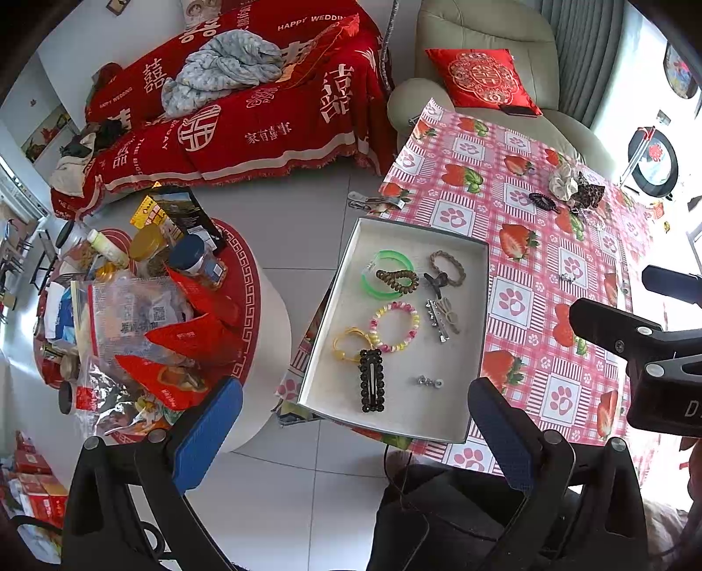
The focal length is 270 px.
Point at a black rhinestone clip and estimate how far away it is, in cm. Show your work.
Location: (372, 380)
Edge pixels: (369, 349), (374, 412)
Size in the image = √((374 − 369)² + (412 − 349)²) = 63 px
Actual size ≈ 8.0 cm
Distance from the camera = focal length × actual size ÷ size in the image = 270 × 8.0 ÷ 63 = 34.3 cm
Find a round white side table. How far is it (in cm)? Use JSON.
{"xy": [263, 351], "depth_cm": 61.7}
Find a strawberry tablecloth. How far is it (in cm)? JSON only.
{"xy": [518, 245], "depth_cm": 40.6}
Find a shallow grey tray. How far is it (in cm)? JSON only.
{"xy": [395, 410], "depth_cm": 32.0}
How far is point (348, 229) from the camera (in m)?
1.092
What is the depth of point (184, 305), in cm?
53.4
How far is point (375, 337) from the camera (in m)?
0.354
